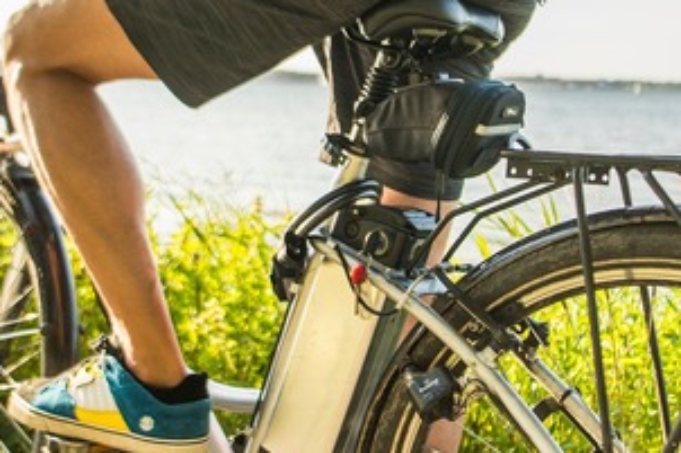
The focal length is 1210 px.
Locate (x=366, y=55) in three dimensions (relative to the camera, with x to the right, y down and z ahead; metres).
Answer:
(0.05, -0.34, 2.41)

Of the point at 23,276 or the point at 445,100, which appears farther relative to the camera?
the point at 23,276

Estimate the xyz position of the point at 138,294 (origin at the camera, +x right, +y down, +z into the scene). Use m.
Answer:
(-0.40, 0.13, 2.38)

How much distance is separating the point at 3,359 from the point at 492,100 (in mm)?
1855

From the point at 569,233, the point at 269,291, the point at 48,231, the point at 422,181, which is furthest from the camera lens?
the point at 269,291

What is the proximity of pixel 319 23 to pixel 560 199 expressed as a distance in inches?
108

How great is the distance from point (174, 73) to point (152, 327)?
0.54 meters

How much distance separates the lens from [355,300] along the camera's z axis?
222 centimetres

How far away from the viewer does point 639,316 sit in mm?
2579

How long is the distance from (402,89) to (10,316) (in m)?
1.53

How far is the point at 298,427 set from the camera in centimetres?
229

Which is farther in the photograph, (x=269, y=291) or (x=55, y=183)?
(x=269, y=291)

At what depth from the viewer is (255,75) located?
2.20 metres

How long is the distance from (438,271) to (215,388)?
729 mm

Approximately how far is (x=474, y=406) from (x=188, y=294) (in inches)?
42.6

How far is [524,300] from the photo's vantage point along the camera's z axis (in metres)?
1.97

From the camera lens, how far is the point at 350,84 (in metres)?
2.42

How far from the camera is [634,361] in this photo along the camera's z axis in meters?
2.90

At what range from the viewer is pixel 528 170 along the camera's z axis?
1.90 meters

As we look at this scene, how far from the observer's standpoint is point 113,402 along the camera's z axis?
2415 millimetres

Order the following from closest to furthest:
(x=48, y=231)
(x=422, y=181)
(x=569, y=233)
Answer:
(x=569, y=233), (x=422, y=181), (x=48, y=231)

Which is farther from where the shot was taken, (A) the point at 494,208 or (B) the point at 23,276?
(B) the point at 23,276

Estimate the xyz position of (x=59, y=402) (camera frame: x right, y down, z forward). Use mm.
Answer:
(-574, 359, 2496)
